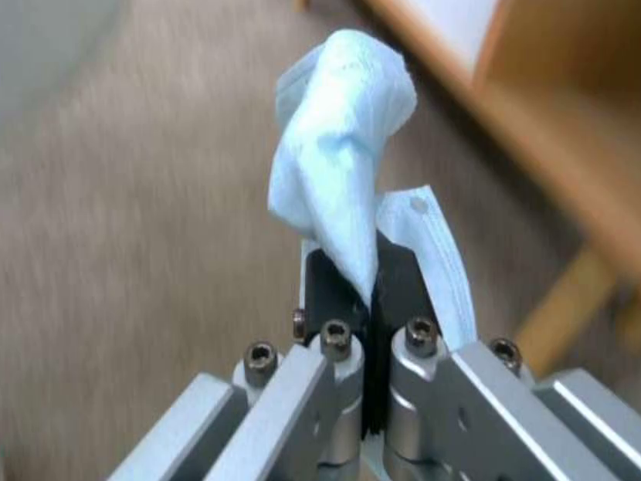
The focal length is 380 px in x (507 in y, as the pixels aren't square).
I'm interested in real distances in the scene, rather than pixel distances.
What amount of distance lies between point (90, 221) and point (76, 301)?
0.291 feet

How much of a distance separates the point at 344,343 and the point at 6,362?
1.171ft

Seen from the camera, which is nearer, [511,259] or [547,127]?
[547,127]

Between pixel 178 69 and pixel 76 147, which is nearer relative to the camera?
pixel 76 147

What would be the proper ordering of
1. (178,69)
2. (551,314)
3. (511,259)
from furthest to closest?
(178,69) → (511,259) → (551,314)

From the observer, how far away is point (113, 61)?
2.049 ft

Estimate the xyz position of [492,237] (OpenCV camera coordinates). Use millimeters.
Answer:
(251, -3, 553)

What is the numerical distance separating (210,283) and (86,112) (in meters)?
0.300

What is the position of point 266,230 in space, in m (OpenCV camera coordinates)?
(-0.068, -0.009, 0.468)

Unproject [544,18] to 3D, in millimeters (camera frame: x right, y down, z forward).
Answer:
(203, -151, 343)

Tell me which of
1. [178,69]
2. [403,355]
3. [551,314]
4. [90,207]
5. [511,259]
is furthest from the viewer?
[178,69]

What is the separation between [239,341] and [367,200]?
0.294 metres

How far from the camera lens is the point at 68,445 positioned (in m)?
0.289

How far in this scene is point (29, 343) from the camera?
0.328 metres

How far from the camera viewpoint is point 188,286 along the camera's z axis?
0.397 meters

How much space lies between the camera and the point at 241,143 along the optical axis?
1.850 feet

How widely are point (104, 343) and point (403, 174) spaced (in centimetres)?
44.6

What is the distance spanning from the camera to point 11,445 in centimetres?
28.1

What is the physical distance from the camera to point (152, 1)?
2.610 feet

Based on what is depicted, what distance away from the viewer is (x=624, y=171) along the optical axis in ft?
1.176

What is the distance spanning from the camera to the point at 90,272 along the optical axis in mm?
381

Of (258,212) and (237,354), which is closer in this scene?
(237,354)

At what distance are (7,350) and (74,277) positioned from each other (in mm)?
72
